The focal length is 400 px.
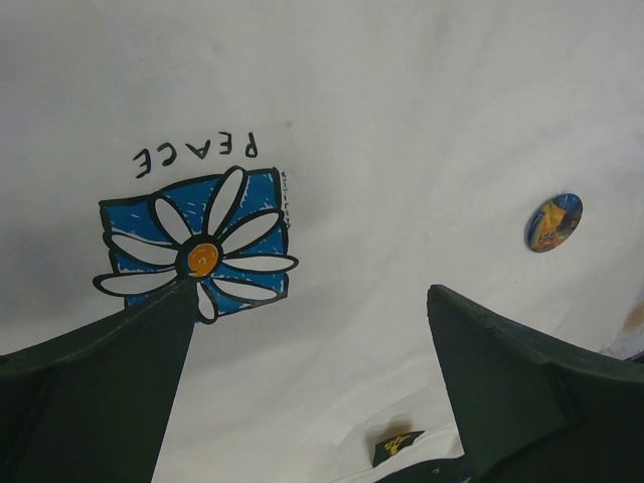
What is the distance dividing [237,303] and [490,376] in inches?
4.75

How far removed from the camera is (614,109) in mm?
242

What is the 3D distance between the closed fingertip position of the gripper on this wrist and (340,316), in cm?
7.4

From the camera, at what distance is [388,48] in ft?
0.542

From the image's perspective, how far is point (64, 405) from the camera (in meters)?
0.072

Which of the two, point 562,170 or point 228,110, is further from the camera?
point 562,170

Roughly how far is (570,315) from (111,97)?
360 mm

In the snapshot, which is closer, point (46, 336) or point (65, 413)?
point (65, 413)

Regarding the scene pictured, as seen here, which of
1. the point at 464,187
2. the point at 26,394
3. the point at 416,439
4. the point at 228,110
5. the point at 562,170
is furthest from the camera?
the point at 416,439

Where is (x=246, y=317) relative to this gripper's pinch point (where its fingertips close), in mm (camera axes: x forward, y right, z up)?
(43, -32, -17)

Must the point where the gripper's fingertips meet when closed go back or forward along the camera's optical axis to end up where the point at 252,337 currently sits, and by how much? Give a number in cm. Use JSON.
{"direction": "forward", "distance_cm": 5.0}

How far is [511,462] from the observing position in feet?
0.286

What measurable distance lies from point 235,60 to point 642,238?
14.10 inches

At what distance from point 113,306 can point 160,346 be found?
5.9cm

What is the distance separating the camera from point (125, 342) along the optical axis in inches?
3.74

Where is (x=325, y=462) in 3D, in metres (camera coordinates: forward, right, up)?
(0.267, 0.008, -0.148)

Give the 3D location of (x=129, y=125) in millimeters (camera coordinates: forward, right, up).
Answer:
(137, -65, 42)

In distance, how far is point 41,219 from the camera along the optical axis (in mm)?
138

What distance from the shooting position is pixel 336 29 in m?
0.153

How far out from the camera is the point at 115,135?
0.137 m

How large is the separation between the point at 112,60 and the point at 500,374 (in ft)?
0.482

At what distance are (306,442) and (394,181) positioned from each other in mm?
173

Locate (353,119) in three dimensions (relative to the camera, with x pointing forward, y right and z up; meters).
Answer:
(0.172, 0.017, 0.055)

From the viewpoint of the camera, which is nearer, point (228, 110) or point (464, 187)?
point (228, 110)

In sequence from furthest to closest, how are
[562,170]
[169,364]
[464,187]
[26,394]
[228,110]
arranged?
[562,170], [464,187], [228,110], [169,364], [26,394]

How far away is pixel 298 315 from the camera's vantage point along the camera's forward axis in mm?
206

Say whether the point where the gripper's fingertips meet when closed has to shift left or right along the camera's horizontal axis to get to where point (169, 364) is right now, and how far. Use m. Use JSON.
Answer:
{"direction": "left", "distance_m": 0.045}
